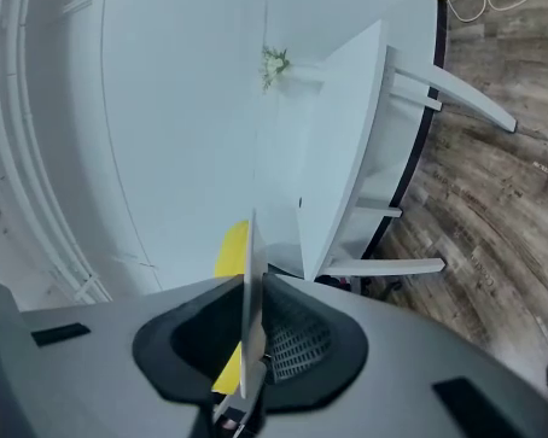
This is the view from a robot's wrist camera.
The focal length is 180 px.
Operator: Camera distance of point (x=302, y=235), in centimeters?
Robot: 101.3 centimeters
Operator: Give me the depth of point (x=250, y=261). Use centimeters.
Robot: 11.2 centimeters
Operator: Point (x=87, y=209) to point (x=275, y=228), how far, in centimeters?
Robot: 200.2 centimeters
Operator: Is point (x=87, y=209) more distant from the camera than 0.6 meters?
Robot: yes
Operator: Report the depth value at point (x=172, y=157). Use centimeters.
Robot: 108.0 centimeters
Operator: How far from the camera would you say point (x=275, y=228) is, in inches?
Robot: 56.6 inches
